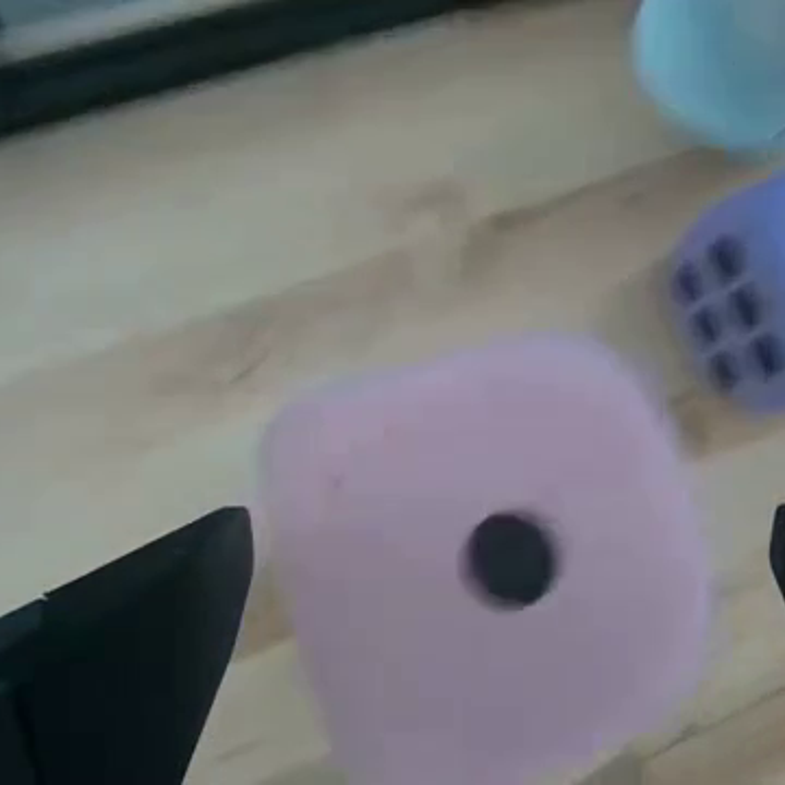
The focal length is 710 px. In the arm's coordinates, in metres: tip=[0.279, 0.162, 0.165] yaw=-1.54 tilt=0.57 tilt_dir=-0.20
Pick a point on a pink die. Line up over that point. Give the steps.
Pink die: at (489, 557)
Going straight down, the gripper lands at: (503, 525)
Offset right in the picture ≈ -0.002 m
Offset up in the picture ≈ -0.006 m
Picture right, in the arm's axes = (cos(yaw), sin(yaw)) = (cos(-1.54), sin(-1.54)) = (0.031, -1.000)
Picture up, in the arm's axes = (-sin(yaw), cos(yaw)) = (1.000, 0.031)
Move = offset right × picture right + offset up × picture up = -0.002 × (0.031, -1.000) + (-0.006) × (1.000, 0.031) = (-0.006, 0.002) m
New position = tip + move = (0.279, 0.162) + (-0.006, 0.002) = (0.273, 0.164) m
Length of the move = √((-0.006)² + 0.002²) = 0.006 m
Lined up already (within 0.02 m)? 0.006 < 0.02, so yes
